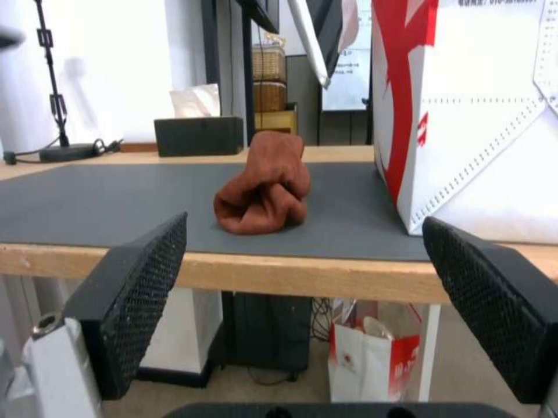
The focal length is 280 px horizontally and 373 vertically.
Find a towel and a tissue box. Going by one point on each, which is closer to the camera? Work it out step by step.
Towel: pixel (260, 201), depth ≈ 30.6 cm
Tissue box: pixel (465, 68), depth ≈ 23.7 cm
Comparison: 23.7 < 30.6
Closer to the camera: tissue box
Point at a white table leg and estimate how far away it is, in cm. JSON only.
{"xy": [433, 321], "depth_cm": 85.7}
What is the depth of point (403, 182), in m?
0.292
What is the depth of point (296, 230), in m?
0.301
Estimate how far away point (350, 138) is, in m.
2.655
